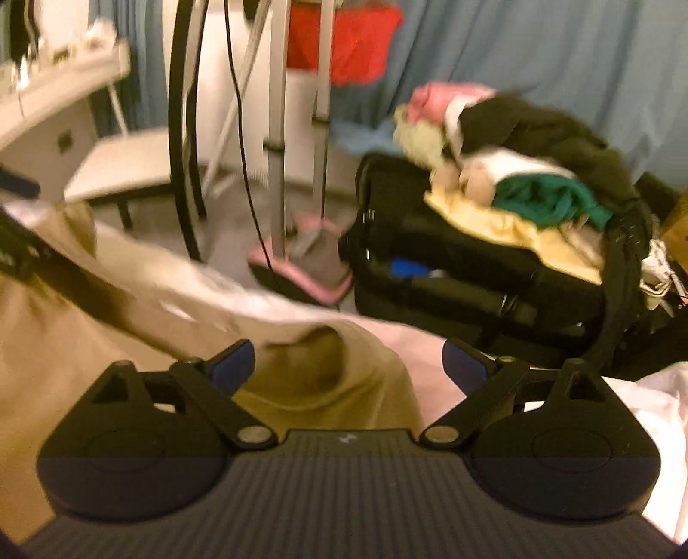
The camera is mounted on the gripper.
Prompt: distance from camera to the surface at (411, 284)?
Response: 74.4cm.

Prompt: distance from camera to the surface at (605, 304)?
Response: 54.0cm.

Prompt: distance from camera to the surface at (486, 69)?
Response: 79.6cm.

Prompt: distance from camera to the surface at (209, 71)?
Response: 114.1cm.

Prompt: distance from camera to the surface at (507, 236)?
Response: 59.9cm.

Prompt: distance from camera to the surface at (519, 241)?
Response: 59.4cm.

